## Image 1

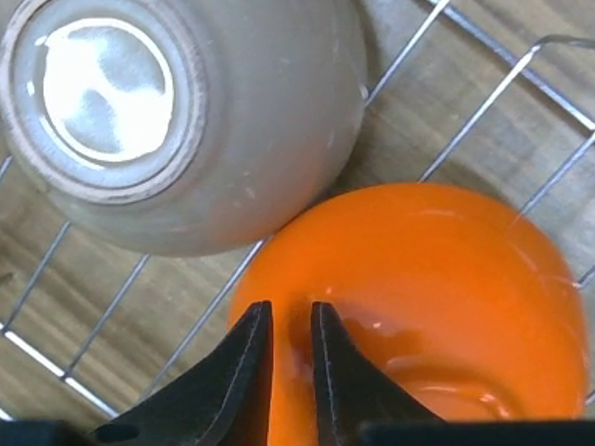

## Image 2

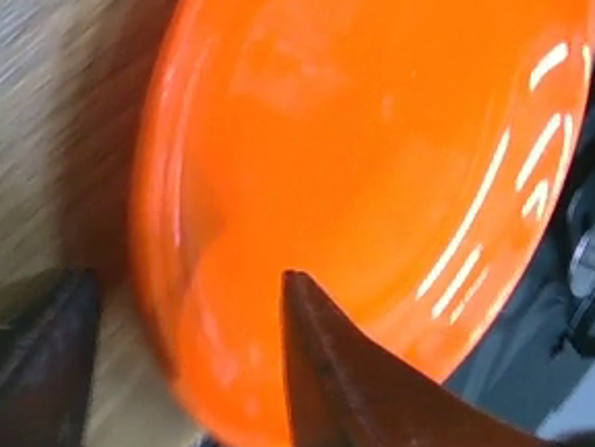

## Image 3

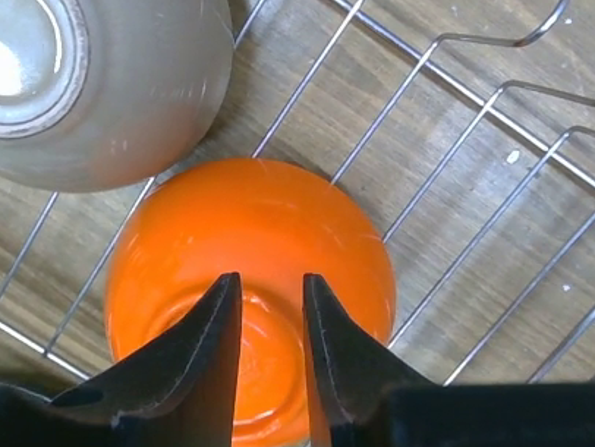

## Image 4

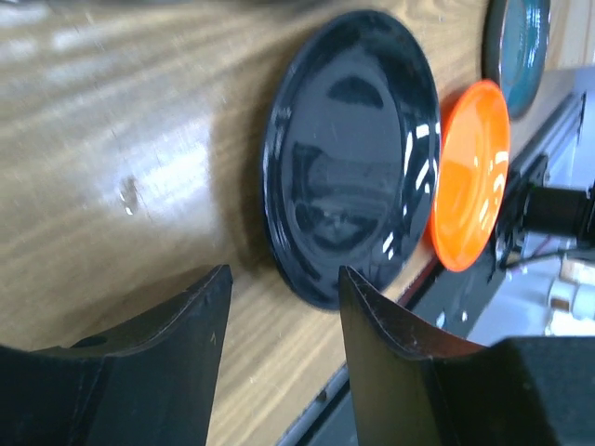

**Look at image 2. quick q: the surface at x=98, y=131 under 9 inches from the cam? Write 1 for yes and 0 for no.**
1

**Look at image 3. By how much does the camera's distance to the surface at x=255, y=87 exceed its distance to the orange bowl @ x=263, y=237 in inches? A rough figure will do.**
Roughly 2 inches farther from the camera.

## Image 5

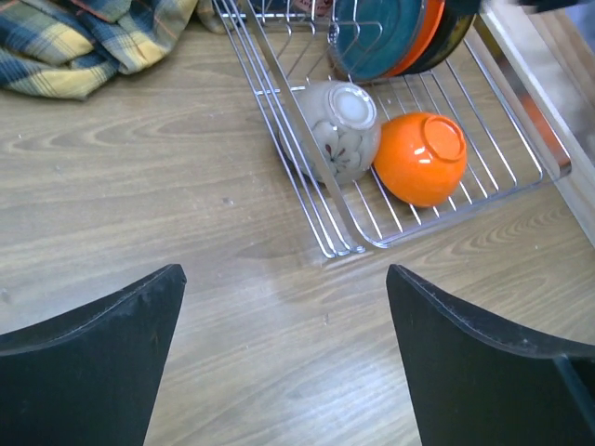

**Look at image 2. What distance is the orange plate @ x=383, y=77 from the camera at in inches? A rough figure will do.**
That's 7 inches.

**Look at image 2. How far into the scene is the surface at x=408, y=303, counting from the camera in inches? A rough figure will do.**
It's 9 inches away.

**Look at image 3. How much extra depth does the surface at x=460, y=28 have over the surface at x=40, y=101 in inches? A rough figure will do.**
Close to 3 inches.

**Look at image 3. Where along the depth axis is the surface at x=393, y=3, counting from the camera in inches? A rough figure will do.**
Maybe 9 inches.

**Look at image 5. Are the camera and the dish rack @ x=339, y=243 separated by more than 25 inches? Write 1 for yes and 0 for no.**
0

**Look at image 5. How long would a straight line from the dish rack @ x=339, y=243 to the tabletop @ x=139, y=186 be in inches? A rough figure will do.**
I'd say 8 inches.

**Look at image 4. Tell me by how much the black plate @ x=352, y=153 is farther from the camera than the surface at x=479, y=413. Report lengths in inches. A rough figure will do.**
6 inches behind.

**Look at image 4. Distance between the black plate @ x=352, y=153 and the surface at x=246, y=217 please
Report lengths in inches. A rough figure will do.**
Somewhere around 3 inches.

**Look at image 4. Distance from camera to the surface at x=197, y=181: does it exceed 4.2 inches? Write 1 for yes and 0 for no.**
1

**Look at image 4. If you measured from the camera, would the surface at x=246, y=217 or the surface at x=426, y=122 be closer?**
The surface at x=246, y=217 is in front.

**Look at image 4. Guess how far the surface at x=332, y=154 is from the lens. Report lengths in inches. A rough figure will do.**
It's 7 inches away.

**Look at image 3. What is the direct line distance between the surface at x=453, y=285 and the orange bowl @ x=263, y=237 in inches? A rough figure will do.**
About 4 inches, straight-line.

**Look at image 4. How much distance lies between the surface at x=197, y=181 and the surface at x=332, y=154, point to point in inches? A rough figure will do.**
Looks like 3 inches.

